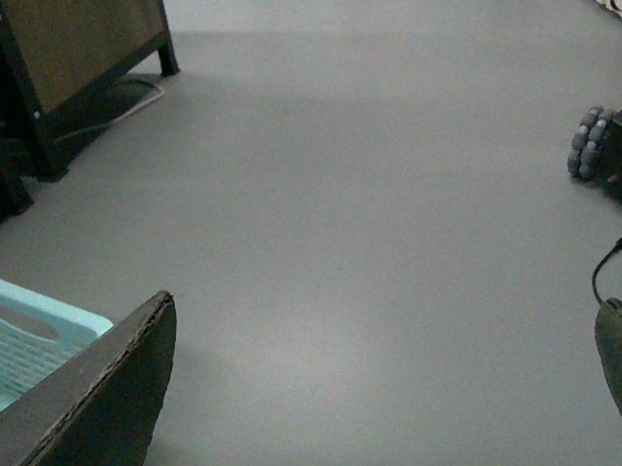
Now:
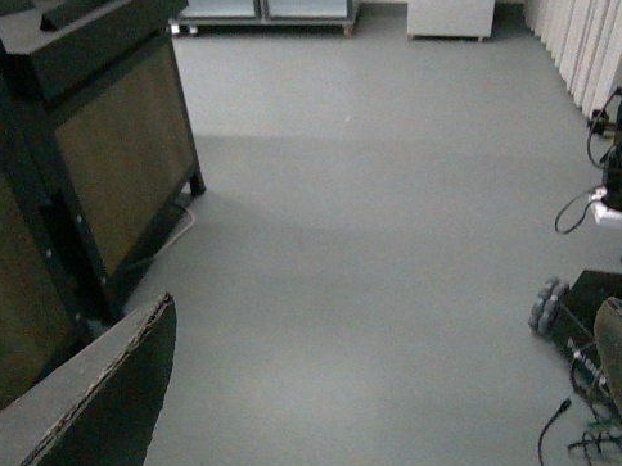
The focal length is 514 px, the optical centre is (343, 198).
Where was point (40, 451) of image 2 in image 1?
on the gripper
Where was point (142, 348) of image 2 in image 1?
on the gripper
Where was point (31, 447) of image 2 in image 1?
on the gripper
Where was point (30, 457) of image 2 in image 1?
on the gripper
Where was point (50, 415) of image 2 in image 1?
on the gripper
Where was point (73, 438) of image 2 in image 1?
on the gripper
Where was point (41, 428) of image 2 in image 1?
on the gripper
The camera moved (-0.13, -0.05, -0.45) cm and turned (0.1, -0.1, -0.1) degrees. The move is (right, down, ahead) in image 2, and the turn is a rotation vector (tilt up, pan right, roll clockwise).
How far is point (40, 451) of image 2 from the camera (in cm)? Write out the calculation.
Same point in image 1: it moves with the camera, so can't triangulate
Estimated depth: about 6.2 cm
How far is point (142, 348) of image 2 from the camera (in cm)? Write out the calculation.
Same point in image 1: it moves with the camera, so can't triangulate
Estimated depth: about 8.4 cm
